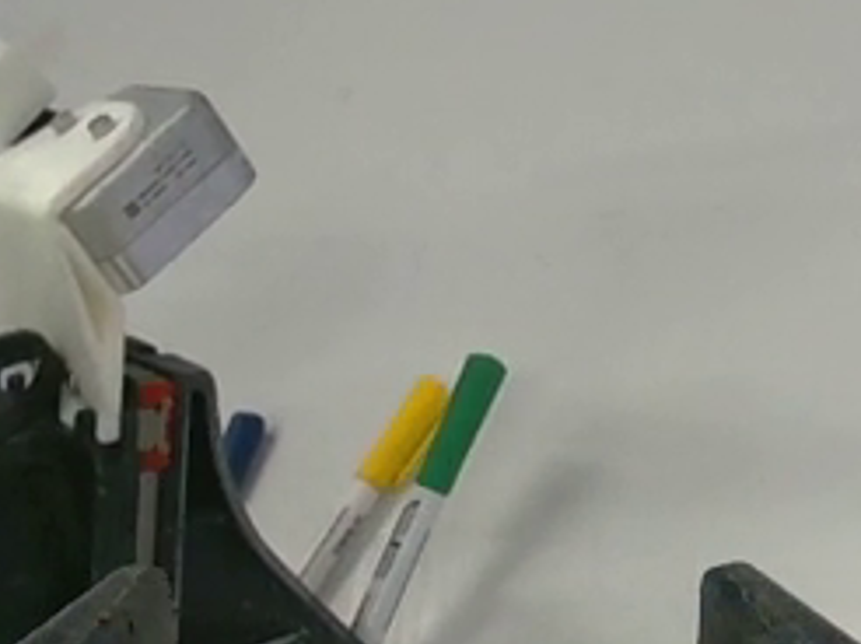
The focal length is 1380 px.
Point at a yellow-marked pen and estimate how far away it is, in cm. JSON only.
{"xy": [393, 463], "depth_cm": 43.6}
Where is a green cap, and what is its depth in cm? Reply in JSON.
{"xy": [477, 386], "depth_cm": 44.4}
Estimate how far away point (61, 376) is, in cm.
28.8
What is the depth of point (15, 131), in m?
0.30
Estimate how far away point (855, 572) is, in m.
0.38
